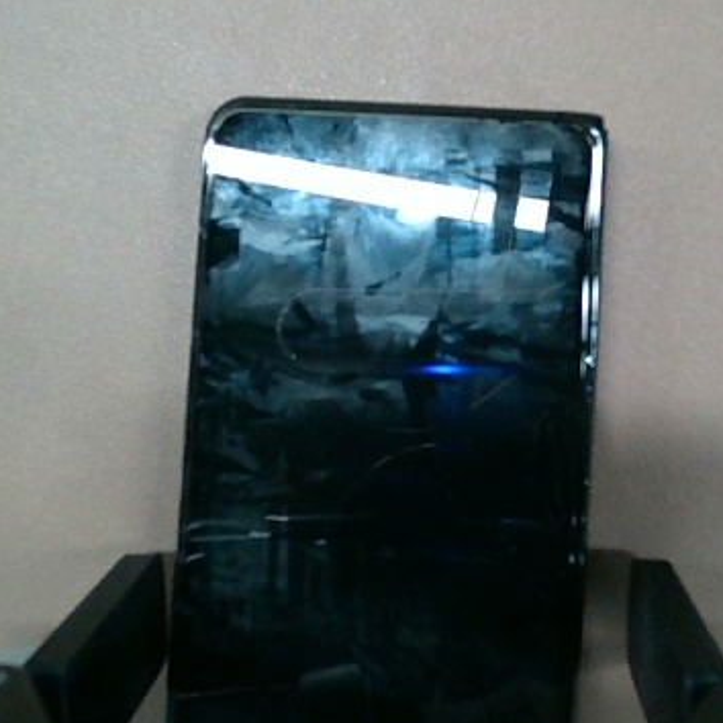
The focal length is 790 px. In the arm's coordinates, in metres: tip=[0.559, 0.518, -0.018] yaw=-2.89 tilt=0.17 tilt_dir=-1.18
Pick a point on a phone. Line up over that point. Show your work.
Phone: at (376, 615)
Going straight down, the gripper lands at: (404, 578)
Offset right in the image: about -0.003 m
Offset up in the image: about 0.002 m
Image right, in the arm's axes = (cos(yaw), sin(yaw)) = (cos(-2.89), sin(-2.89)) = (-0.969, -0.249)
Image up, in the arm's axes = (-sin(yaw), cos(yaw)) = (0.249, -0.969)
Move = offset right * image right + offset up * image up = -0.003 * (-0.969, -0.249) + 0.002 * (0.249, -0.969) = (0.003, -0.001) m
Goal = tip + move = (0.559, 0.518) + (0.003, -0.001) = (0.562, 0.517) m
Distance to move = sqrt(0.003^2 + (-0.001)^2) = 0.003 m
Lined up before moving (within 0.02 m)? 0.003 < 0.02, so yes
